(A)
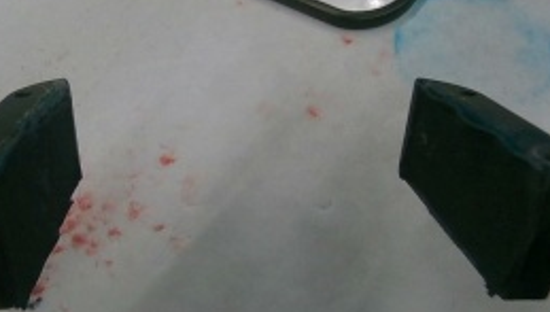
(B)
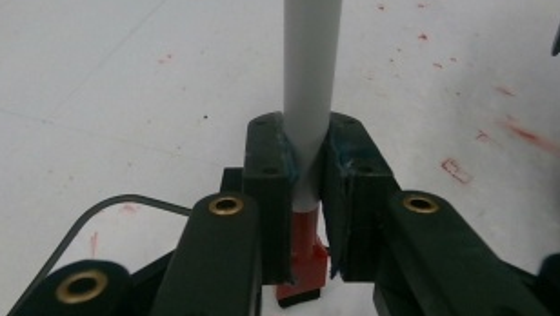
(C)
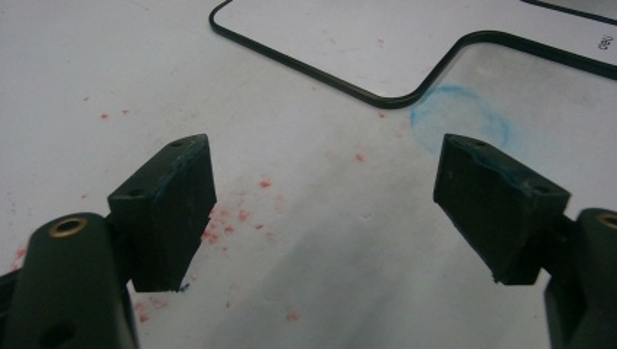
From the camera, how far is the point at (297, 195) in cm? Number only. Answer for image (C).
14.0

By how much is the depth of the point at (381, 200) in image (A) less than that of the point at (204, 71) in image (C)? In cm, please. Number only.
6.8

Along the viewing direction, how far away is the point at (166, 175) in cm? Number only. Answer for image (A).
13.2

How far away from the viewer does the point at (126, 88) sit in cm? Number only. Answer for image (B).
21.0

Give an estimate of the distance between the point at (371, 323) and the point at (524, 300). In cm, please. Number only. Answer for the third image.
5.4

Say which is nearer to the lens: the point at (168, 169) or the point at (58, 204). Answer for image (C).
point at (168, 169)

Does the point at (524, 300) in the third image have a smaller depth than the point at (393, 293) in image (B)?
No.

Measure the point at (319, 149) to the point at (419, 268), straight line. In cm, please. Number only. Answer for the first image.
4.0

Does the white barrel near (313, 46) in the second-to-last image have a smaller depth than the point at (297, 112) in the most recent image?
Yes.

